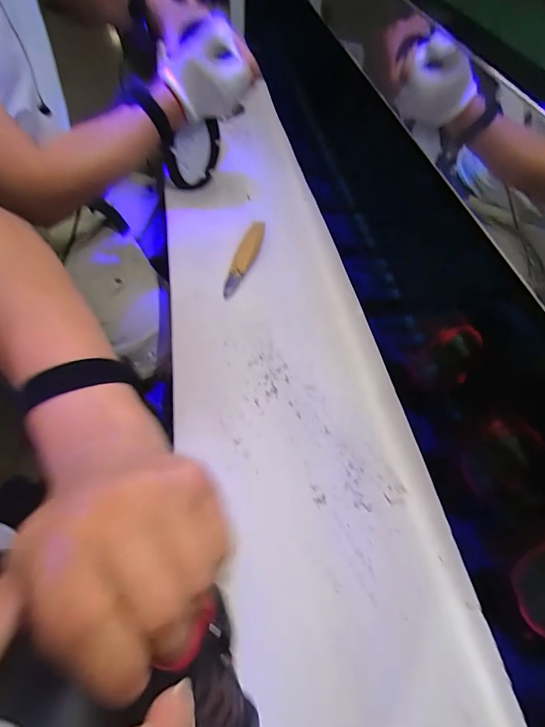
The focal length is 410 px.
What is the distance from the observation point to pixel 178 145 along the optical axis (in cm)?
64.8

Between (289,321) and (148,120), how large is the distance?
1.108 ft

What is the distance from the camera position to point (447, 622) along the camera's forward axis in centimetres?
35.7

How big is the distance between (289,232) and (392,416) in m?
0.359

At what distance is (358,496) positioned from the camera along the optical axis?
1.391 ft

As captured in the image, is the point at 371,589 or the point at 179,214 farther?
the point at 179,214

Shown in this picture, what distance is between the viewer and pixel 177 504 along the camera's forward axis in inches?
7.01

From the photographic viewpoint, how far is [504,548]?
446 mm

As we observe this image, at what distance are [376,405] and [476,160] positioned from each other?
56.0cm

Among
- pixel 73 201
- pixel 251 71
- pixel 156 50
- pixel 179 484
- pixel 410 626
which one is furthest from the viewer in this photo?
pixel 156 50

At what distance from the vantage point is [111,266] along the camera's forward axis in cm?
74.3

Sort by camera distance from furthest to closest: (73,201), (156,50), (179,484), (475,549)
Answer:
(156,50), (73,201), (475,549), (179,484)

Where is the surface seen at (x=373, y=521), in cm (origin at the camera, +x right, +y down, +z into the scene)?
(10.2, 15.8, 40.8)

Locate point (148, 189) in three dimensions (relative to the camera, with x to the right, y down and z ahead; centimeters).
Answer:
(-28.9, -40.5, 94.8)

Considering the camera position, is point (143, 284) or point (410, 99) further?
point (143, 284)

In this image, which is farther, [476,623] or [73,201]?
[73,201]

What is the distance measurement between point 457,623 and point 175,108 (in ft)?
2.313

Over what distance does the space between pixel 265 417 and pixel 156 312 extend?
0.370 metres

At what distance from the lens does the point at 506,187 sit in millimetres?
789

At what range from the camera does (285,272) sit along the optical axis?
62.4 centimetres

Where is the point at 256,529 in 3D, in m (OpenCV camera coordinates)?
(-0.016, 0.163, 0.399)

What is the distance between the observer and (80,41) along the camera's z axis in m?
0.793

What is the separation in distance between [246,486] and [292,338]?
0.703ft
